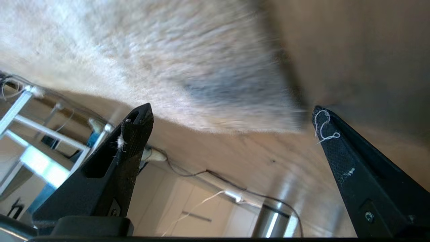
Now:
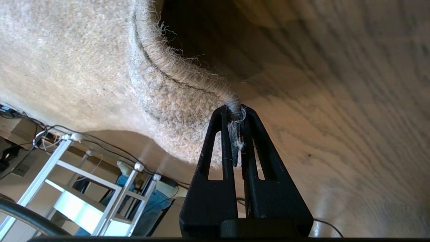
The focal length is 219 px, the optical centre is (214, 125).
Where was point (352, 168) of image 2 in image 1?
[316, 180]
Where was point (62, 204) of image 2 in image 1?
[28, 158]
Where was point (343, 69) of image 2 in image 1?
[319, 98]
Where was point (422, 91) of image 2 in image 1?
[410, 142]
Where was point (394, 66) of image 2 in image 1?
[386, 111]
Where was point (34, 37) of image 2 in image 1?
out of view
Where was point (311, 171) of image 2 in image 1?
[275, 172]
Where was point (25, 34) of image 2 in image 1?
out of view
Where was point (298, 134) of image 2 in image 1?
[261, 143]
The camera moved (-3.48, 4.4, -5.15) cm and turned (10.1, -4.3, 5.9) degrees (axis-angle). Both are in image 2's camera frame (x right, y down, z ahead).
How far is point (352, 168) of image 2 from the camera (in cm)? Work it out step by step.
Same point in image 1: (316, 180)
Lens distortion: small
Corrected for the turn = (316, 180) rotated by (-10.1, 4.3, -5.9) degrees = (352, 214)
Shift in y = 214 - 168 = 46 px
Pixels from centre = 214 - 125 = 89 px
Depth = (focal length · move down - pixels from centre · move ahead) / shift = (219 · 4.4 - 89 · (-5.15)) / 46 = (963.6 - (-458.35)) / 46 = 1421.95 / 46 = 30.9 cm
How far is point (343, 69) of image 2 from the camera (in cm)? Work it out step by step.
Same point in image 1: (319, 98)
Lens distortion: small
Corrected for the turn = (319, 98) rotated by (-10.1, 4.3, -5.9) degrees = (337, 125)
Shift in y = 125 - 69 = 56 px
Pixels from centre = 125 - 125 = 0 px
Depth = (focal length · move down - pixels from centre · move ahead) / shift = (219 · 4.4 - 0 · (-5.15)) / 56 = (963.6 - 0) / 56 = 963.6 / 56 = 17.2 cm
